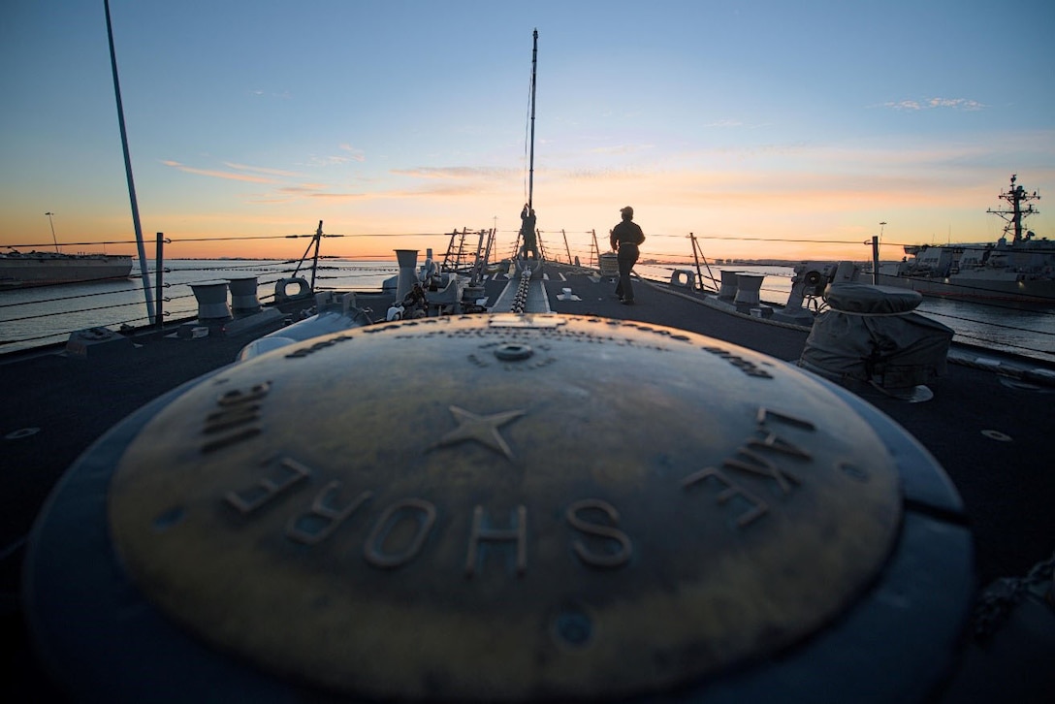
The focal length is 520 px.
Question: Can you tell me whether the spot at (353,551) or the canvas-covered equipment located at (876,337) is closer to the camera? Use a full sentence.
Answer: Measured from the camera, the closer of the spot at (353,551) and the canvas-covered equipment located at (876,337) is the spot at (353,551).

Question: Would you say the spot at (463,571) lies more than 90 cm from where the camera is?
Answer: Yep

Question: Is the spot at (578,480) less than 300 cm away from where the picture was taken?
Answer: Yep

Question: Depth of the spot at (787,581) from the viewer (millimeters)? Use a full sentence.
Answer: Measured from the camera, the spot at (787,581) is 1144 mm away.

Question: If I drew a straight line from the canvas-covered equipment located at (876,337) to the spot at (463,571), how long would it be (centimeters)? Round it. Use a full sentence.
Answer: The real-world distance between the canvas-covered equipment located at (876,337) and the spot at (463,571) is approximately 334 cm.

